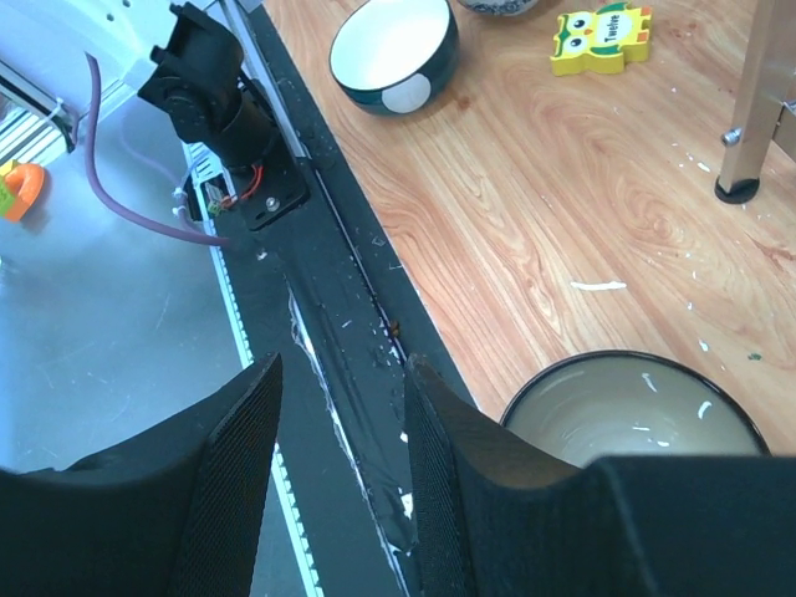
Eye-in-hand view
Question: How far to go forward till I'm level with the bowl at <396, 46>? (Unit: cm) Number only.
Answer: 38.3

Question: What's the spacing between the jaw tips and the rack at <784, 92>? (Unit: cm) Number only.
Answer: 26.7

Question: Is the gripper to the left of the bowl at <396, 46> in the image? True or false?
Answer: True.

